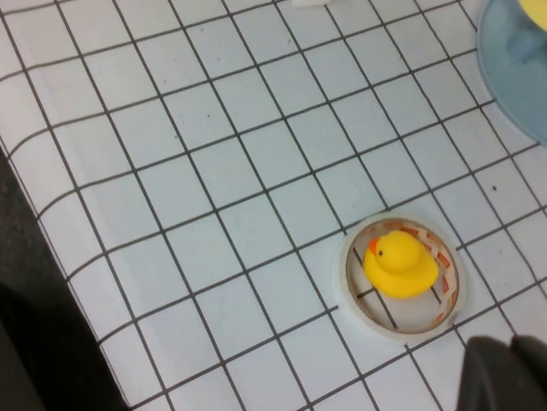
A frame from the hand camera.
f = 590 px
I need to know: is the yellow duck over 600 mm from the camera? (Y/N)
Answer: N
